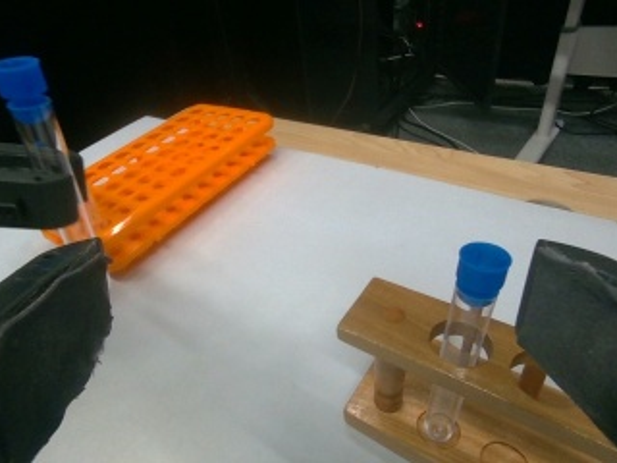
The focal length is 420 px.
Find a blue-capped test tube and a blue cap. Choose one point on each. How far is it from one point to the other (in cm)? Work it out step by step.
Blue-capped test tube: at (16, 72), depth ≈ 14.1 cm
Blue cap: at (484, 263), depth ≈ 14.0 cm
Gap across the image ≈ 17.1 cm
Depth gap = 14.1 − 14.0 = 0.1 cm
Straight-line distance = √(gap across the image² + depth gap²) = √(17.1² + 0.1²) = 17.1 cm
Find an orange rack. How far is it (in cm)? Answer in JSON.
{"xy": [160, 178], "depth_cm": 38.9}
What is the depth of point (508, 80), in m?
1.888
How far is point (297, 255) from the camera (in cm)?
34.5
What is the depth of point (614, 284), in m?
0.066
